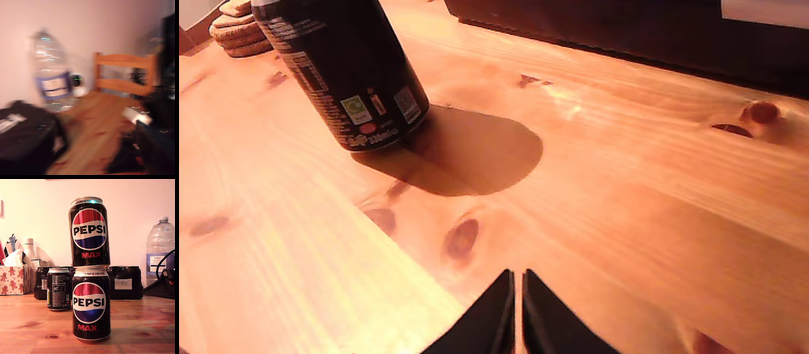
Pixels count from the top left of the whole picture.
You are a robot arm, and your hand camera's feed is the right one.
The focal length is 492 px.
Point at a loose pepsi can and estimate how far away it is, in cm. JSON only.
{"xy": [339, 47], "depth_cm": 26.6}
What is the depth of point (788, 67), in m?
0.219
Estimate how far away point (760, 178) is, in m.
0.199
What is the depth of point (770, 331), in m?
0.151
